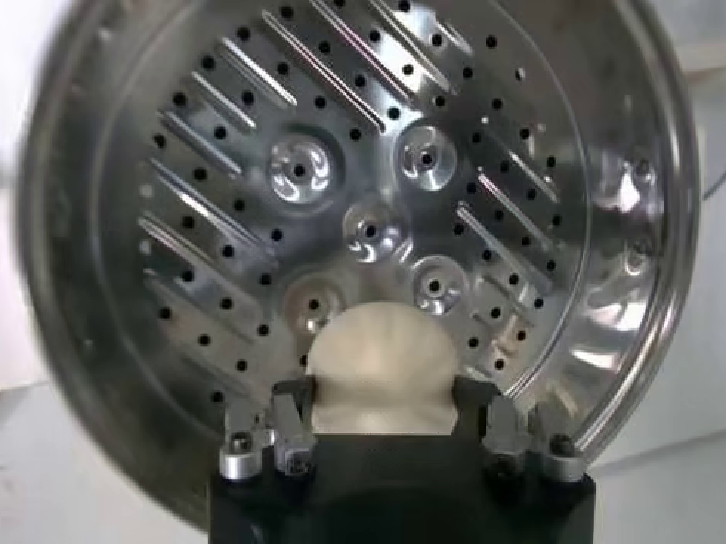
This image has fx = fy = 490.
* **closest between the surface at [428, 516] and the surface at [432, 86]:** the surface at [428, 516]
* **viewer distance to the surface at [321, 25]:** 24.3 centimetres
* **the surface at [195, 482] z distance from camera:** 21.8 centimetres
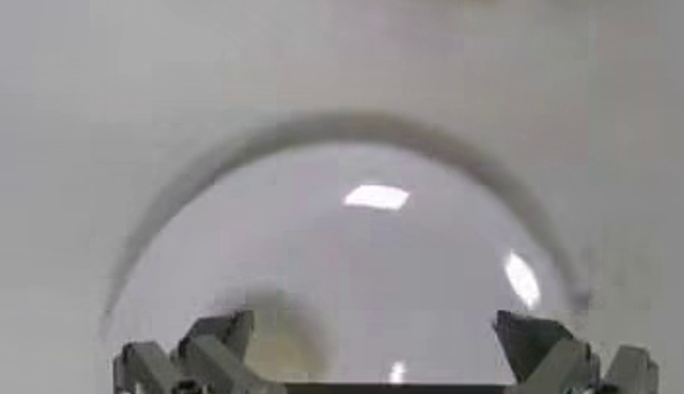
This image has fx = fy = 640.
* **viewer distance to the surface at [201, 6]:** 42.9 centimetres
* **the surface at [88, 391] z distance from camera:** 41.9 centimetres
